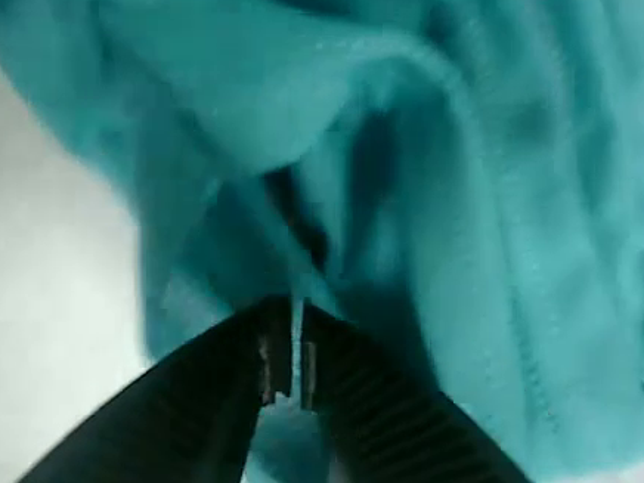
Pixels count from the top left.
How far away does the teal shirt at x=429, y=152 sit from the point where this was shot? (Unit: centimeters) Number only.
12.9
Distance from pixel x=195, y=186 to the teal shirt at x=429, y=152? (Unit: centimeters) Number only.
4.8
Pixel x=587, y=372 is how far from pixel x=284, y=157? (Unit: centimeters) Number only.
8.7
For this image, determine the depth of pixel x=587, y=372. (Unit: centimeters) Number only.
15.6
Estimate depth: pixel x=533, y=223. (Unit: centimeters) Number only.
14.1
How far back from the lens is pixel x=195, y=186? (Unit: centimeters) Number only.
13.8
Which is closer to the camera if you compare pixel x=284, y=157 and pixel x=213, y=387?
pixel x=213, y=387
